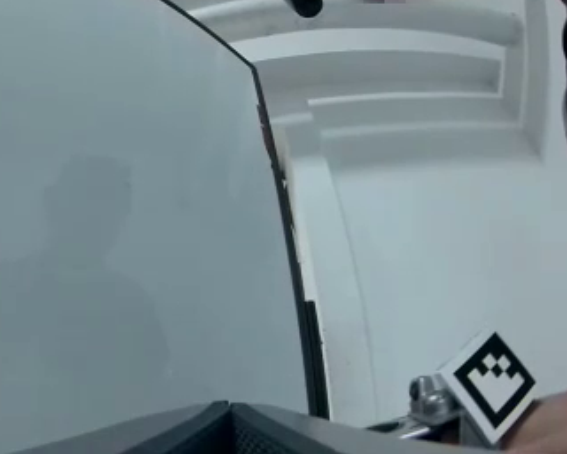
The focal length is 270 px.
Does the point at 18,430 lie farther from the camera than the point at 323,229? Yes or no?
no

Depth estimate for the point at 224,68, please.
50.7 cm

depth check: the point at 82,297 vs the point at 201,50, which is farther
the point at 201,50

